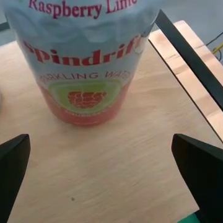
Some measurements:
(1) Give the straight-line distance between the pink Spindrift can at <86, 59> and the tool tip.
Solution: 0.050 metres
